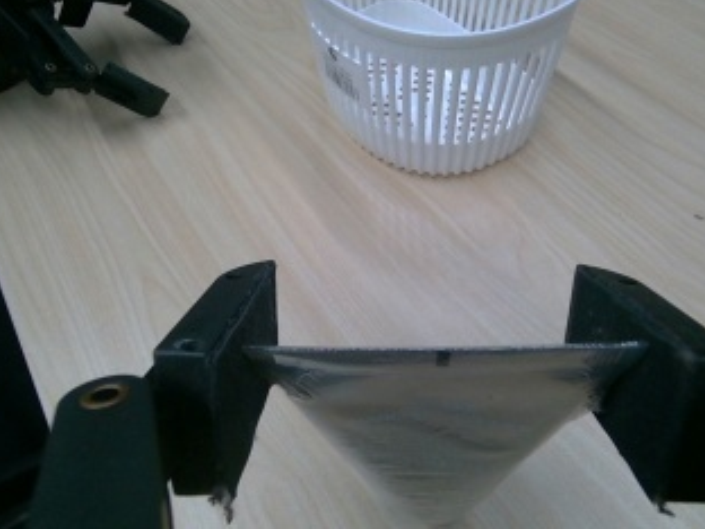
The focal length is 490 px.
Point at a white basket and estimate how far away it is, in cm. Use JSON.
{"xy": [439, 53], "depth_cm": 21.9}
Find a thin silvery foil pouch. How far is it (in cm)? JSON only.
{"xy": [437, 414], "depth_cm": 7.7}
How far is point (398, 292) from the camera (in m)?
0.260
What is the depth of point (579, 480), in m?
0.209
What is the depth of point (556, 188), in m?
0.291
